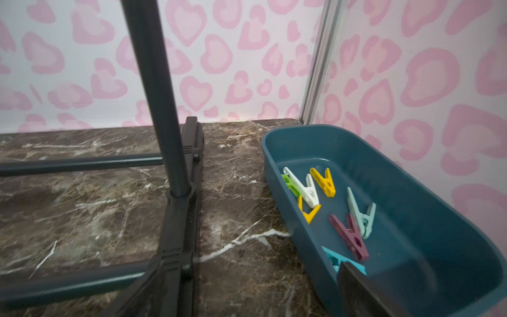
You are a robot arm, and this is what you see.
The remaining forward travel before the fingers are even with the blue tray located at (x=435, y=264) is 6 cm.
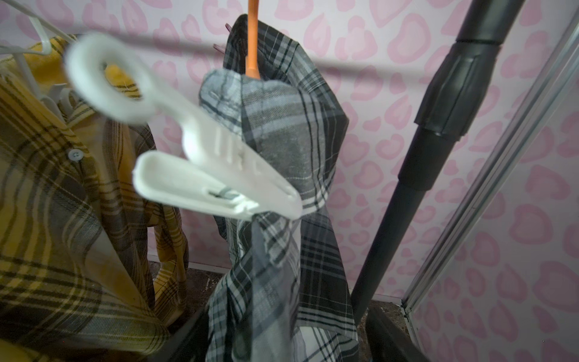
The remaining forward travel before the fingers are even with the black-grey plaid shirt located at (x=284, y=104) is 3 cm.
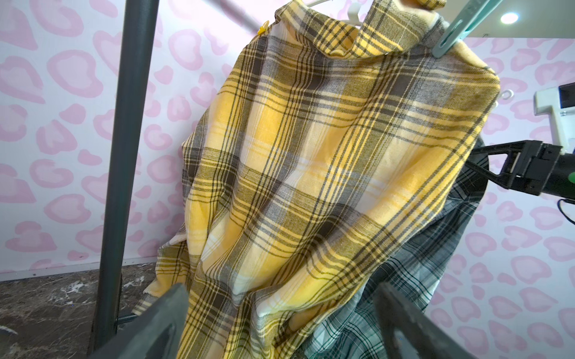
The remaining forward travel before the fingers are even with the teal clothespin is 17 cm.
